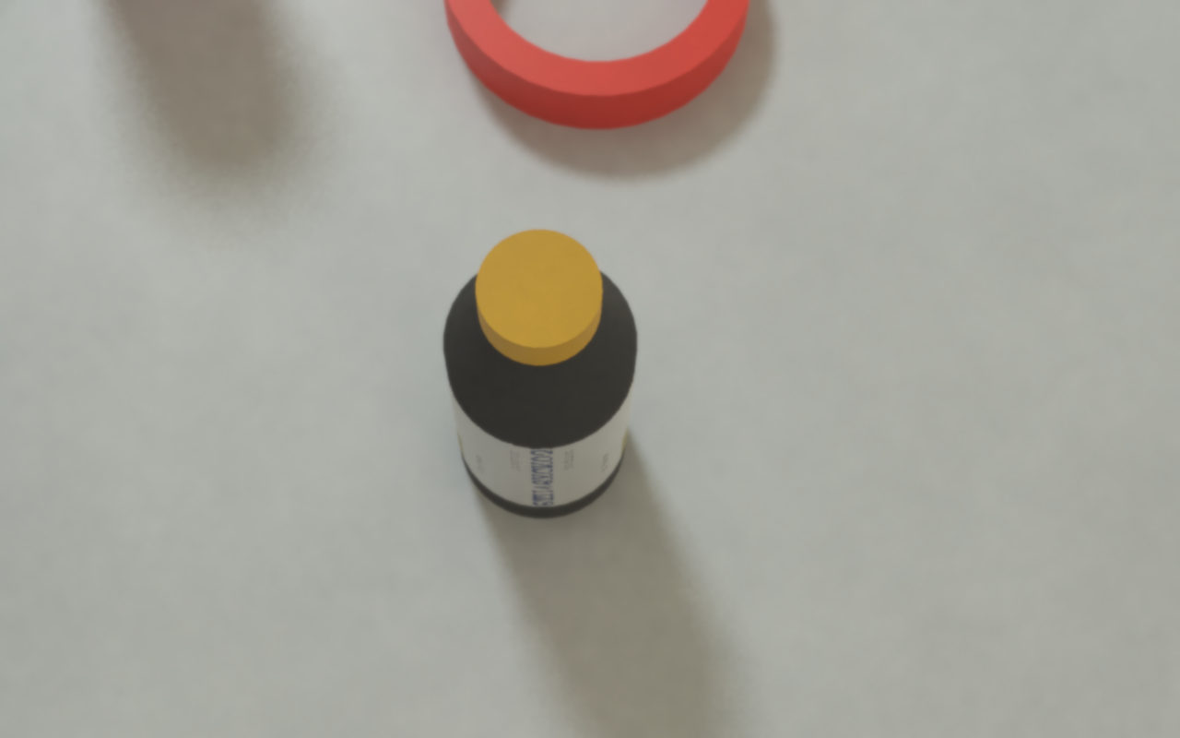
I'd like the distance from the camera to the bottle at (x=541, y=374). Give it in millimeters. 461
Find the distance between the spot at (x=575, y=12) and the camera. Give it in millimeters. 613
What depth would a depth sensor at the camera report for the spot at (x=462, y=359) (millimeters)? 474
